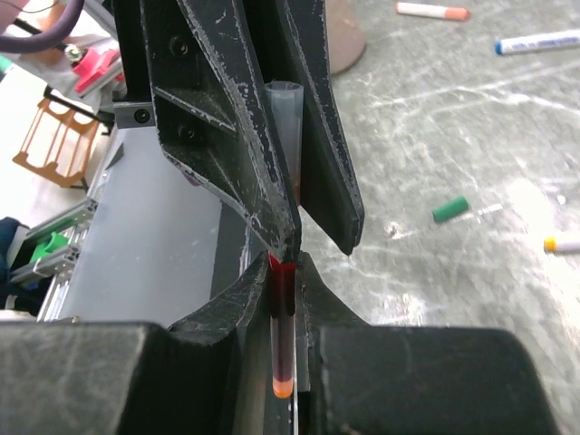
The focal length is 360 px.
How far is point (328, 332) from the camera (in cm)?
3.4
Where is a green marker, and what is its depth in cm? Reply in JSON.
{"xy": [458, 206], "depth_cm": 32.3}
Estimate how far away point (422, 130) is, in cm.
39.4
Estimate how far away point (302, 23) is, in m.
0.103
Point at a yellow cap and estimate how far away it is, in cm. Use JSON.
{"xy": [548, 242], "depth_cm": 26.7}
